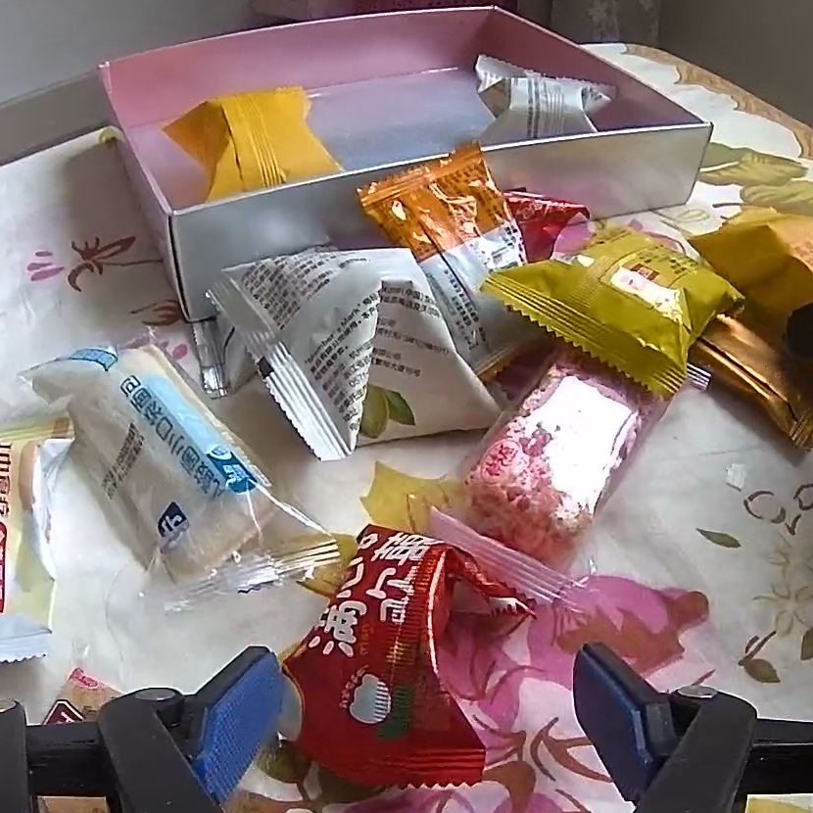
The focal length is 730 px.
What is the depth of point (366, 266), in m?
0.20
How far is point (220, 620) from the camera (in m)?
0.18
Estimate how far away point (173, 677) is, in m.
0.17
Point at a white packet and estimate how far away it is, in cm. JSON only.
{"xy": [347, 337], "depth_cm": 19.0}
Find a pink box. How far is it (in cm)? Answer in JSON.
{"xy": [391, 81], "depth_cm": 39.7}
